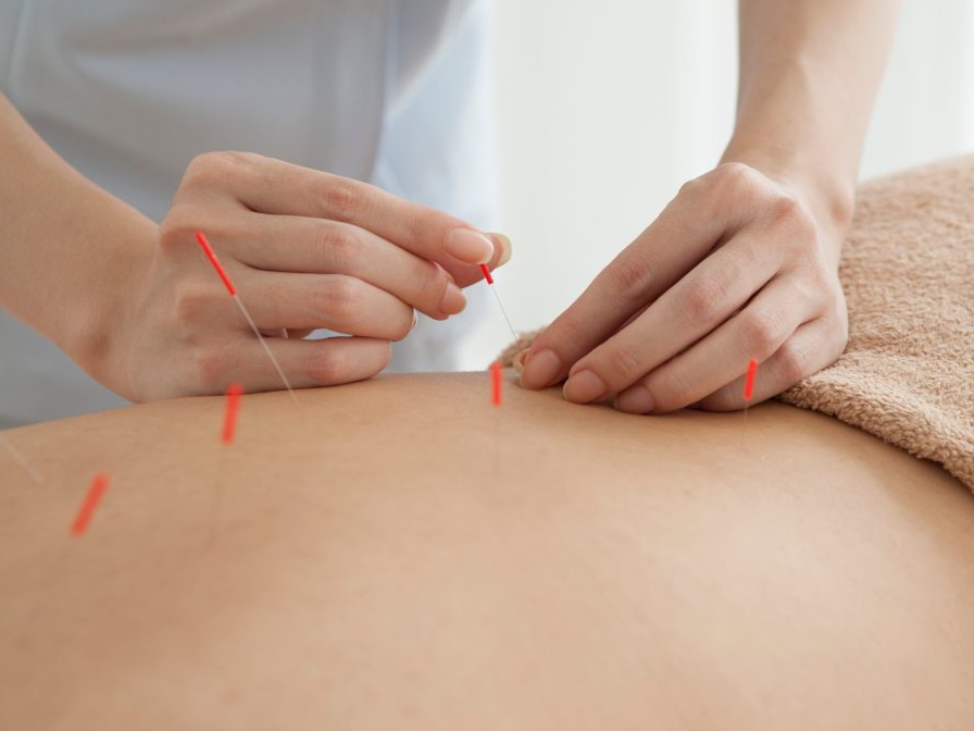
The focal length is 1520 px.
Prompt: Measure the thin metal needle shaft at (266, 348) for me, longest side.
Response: 37 mm

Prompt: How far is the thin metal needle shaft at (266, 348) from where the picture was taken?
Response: 442 mm

